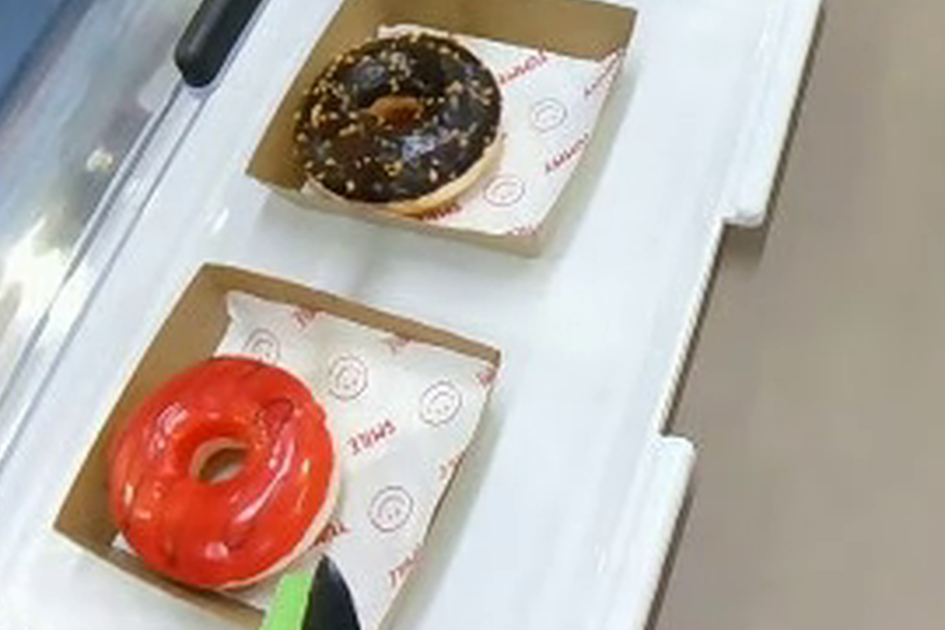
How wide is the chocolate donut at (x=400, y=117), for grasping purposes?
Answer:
3.6 inches or so.
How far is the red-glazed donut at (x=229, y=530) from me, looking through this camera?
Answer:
Maybe 17.3 inches.
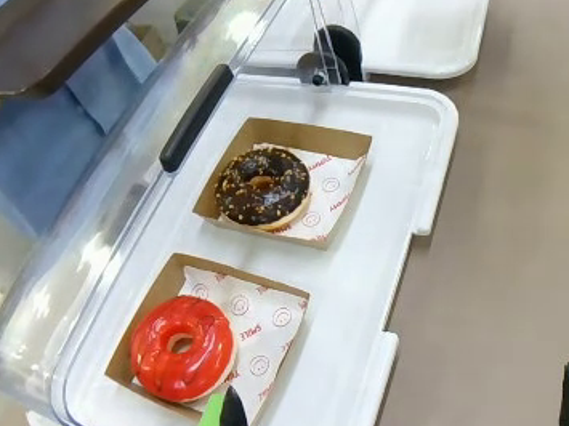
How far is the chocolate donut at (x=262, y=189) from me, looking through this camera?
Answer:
Maybe 21.5 inches.
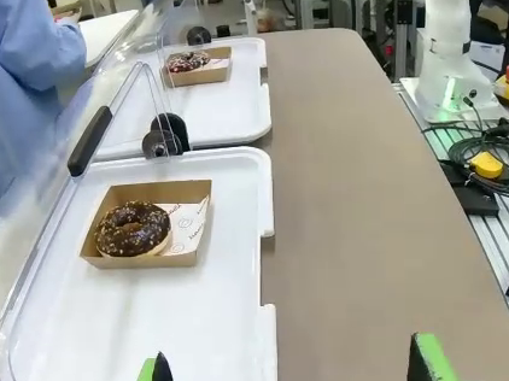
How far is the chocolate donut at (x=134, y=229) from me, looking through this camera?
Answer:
Maybe 19.8 inches.
